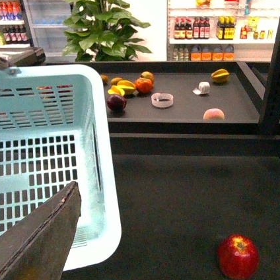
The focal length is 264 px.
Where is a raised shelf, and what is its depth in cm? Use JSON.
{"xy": [179, 109], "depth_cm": 114.4}
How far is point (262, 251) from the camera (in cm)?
55.5
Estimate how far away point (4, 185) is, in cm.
48.0
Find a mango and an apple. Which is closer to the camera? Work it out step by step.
Mango: at (125, 87), depth ≈ 126.1 cm
Apple: at (238, 256), depth ≈ 48.3 cm
Depths: 48.3 < 126.1
Closer: apple
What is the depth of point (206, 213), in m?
0.651
